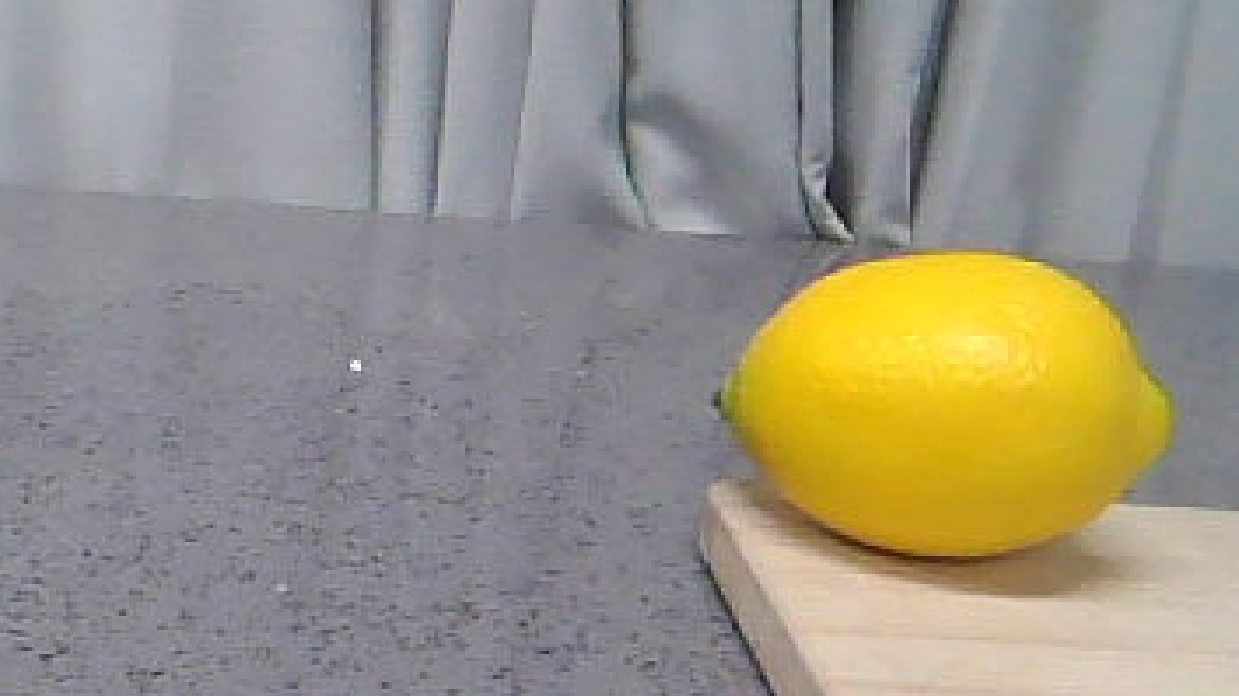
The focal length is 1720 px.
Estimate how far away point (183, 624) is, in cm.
36.2
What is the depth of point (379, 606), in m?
0.376
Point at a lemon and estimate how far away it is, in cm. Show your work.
Pixel: (950, 403)
Endpoints: (785, 498), (1112, 309)
Apparent size = √((1112 - 785)² + (498 - 309)²) = 378 px
Actual size ≈ 7.7 cm
Depth = focal length · actual size / apparent size = 1720 · 7.7 / 378 = 35.0 cm
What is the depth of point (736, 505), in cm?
40.0
